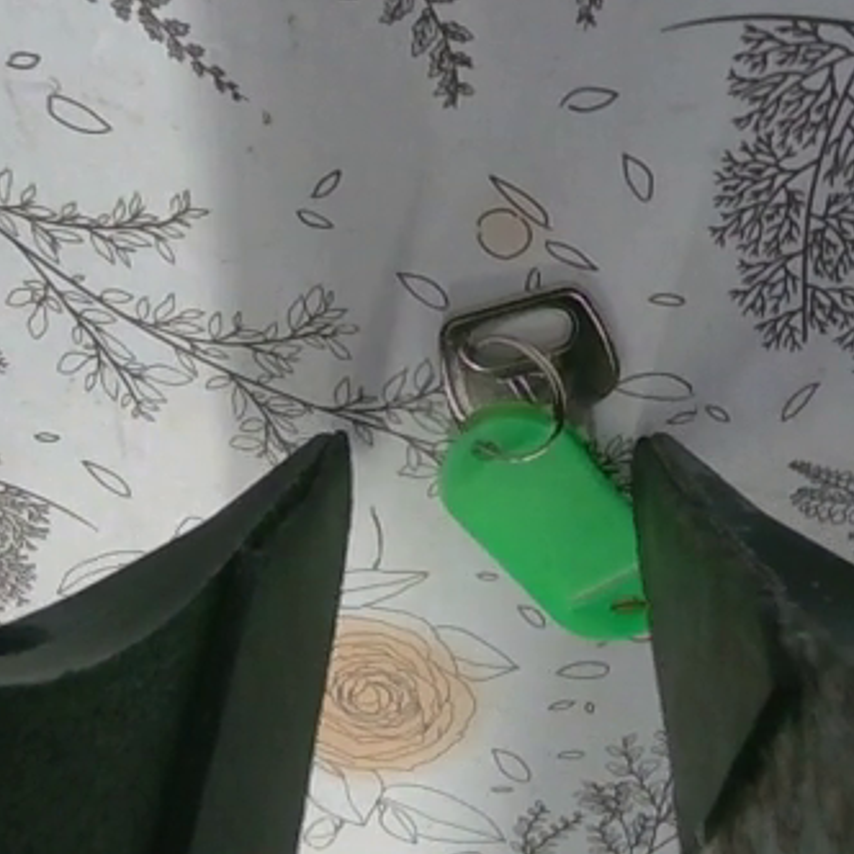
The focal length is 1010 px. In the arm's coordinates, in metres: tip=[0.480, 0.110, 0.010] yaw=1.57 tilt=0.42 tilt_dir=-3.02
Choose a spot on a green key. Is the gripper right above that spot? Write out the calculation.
Green key: pixel (526, 490)
Where the gripper would land: (493, 448)
Error right in the picture: about 0.004 m
Error up in the picture: about -0.006 m
Picture right, in the arm's axes = (cos(yaw), sin(yaw)) = (cos(1.57), sin(1.57)) = (0.001, 1.000)
Picture up, in the arm's axes = (-sin(yaw), cos(yaw)) = (-1.000, 0.001)
Move = error right * picture right + error up * picture up = 0.004 * (0.001, 1.000) + (-0.006) * (-1.000, 0.001) = (0.006, 0.004) m
New position = tip + move = (0.480, 0.110) + (0.006, 0.004) = (0.486, 0.114) m
Length of the move = sqrt(0.006^2 + 0.004^2) = 0.007 m
Lined up (within 0.02 m)? 0.007 < 0.02, so yes
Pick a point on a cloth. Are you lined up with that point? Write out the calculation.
Cloth: pixel (147, 47)
Where the gripper would land: (493, 448)
Error right in the picture: about -0.044 m
Error up in the picture: about 0.058 m
Picture right, in the arm's axes = (cos(yaw), sin(yaw)) = (cos(1.57), sin(1.57)) = (0.001, 1.000)
Picture up, in the arm's axes = (-sin(yaw), cos(yaw)) = (-1.000, 0.001)
Move = error right * picture right + error up * picture up = -0.044 * (0.001, 1.000) + 0.058 * (-1.000, 0.001) = (-0.058, -0.044) m
New position = tip + move = (0.480, 0.110) + (-0.058, -0.044) = (0.422, 0.066) m
Length of the move = sqrt((-0.058)^2 + (-0.044)^2) = 0.073 m
Lined up (within 0.02 m)? 0.073 >= 0.02, so no
